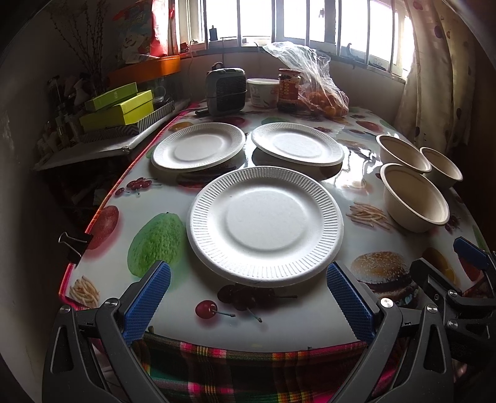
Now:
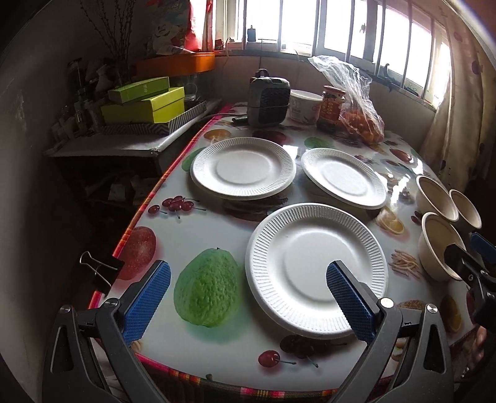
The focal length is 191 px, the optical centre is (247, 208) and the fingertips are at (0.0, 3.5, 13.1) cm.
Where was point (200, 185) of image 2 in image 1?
[158, 166]
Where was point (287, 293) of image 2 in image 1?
[227, 244]
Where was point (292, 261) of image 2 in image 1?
[233, 217]
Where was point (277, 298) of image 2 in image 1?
[216, 250]
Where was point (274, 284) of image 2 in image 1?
[214, 238]
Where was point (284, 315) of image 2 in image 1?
[221, 264]
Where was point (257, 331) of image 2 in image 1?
[195, 280]
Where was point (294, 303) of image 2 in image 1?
[234, 253]
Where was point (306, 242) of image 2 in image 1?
[249, 200]
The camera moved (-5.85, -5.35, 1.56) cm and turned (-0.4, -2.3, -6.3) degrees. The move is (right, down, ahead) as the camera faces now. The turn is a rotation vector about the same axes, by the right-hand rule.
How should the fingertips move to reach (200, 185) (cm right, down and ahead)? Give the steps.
Match in image 1: (158, 166)
Lens distortion: too large to triangulate
Estimated depth: about 27.6 cm
Right of the camera: about -6.9 cm
Down from the camera: about -3.5 cm
From the fingertips = (right, down, depth) - fingertips = (-6.9, -3.5, 27.6) - (0.0, 3.5, 13.1) = (-6.9, -7.0, 14.5) cm
Is that point where the fingertips would close? no
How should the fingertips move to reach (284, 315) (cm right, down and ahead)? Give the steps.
Match in image 1: (221, 264)
Lens distortion: too large to triangulate
Estimated depth: about 15.3 cm
Right of the camera: about 3.4 cm
Down from the camera: about 9.8 cm
From the fingertips = (right, down, depth) - fingertips = (3.4, 9.8, 15.3) - (0.0, 3.5, 13.1) = (3.4, 6.3, 2.2) cm
Is that point where the fingertips would close? no
